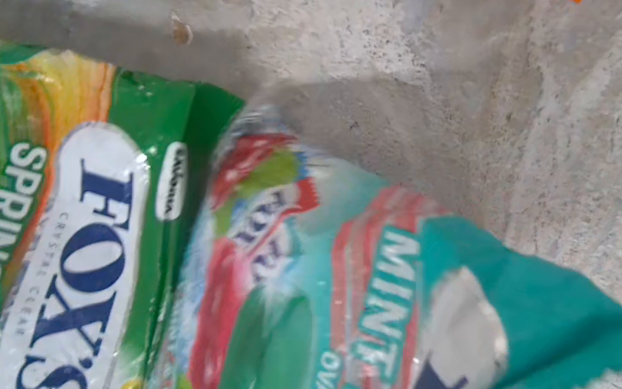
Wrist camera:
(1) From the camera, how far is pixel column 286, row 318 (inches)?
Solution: 5.3
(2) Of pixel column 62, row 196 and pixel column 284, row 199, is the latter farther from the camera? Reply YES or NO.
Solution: NO
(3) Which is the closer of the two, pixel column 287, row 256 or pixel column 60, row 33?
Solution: pixel column 287, row 256
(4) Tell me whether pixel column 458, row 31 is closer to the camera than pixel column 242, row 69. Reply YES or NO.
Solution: YES
